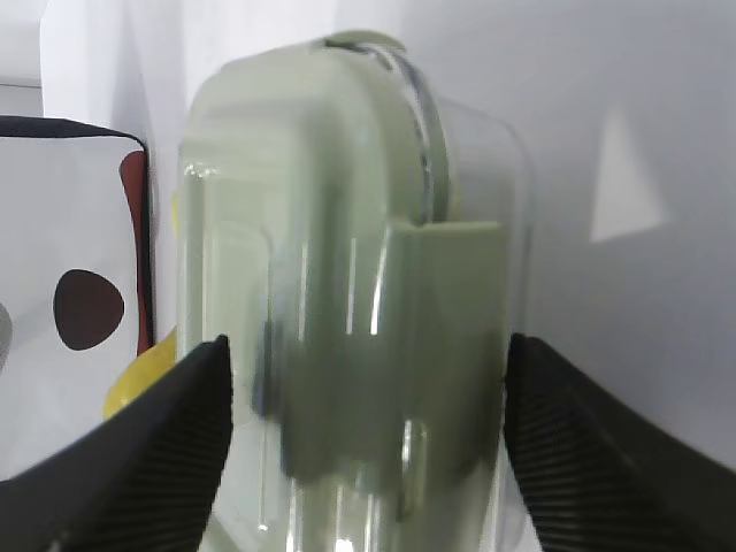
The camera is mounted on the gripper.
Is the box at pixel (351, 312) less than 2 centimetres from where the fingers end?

No

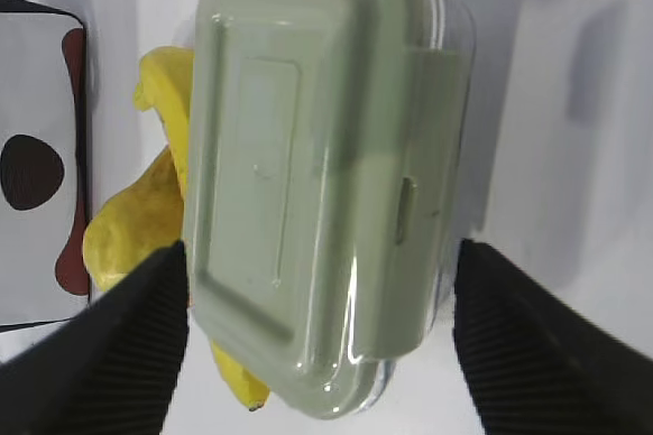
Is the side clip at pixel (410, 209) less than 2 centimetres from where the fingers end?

No

